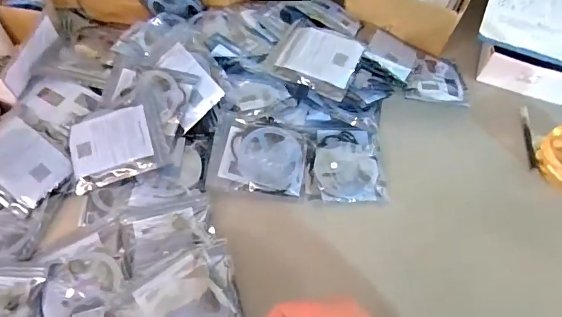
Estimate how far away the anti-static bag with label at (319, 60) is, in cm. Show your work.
Edges: (273, 48), (351, 80)
Actual size across the line of sight: about 14.0 cm
Size in the image = sqrt((351 - 273)^2 + (80 - 48)^2) = 84 px
Focal length: about 390 px
Depth = focal length * actual size / size in the image = 390 * 14.0 / 84 = 65.0 cm
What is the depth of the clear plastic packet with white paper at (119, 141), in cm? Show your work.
Edges: (71, 161), (161, 129)
Actual size across the line of sight: about 14.6 cm
Size in the image = sqrt((161 - 71)^2 + (161 - 129)^2) = 96 px
Depth = focal length * actual size / size in the image = 390 * 14.6 / 96 = 59.3 cm
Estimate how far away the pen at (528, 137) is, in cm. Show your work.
Edges: (522, 106), (533, 169)
Actual size across the line of sight: about 10.8 cm
Size in the image = sqrt((533 - 522)^2 + (169 - 106)^2) = 64 px
Depth = focal length * actual size / size in the image = 390 * 10.8 / 64 = 65.8 cm
